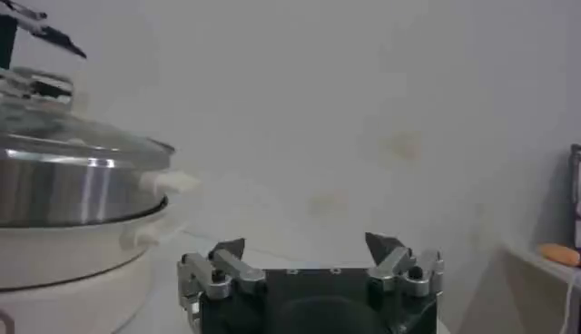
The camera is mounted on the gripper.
The distance from the camera to the spot at pixel column 54, row 165 is 24.4cm.
Looking through the camera, the spot at pixel column 136, row 38 is about 67.0cm away.
As far as I can tell, the spot at pixel column 494, row 71 is 64.2cm from the camera.
The spot at pixel column 292, row 260 has a depth from the camera of 68.1cm.
Looking through the camera, the spot at pixel column 517, row 178 is about 66.1cm away.
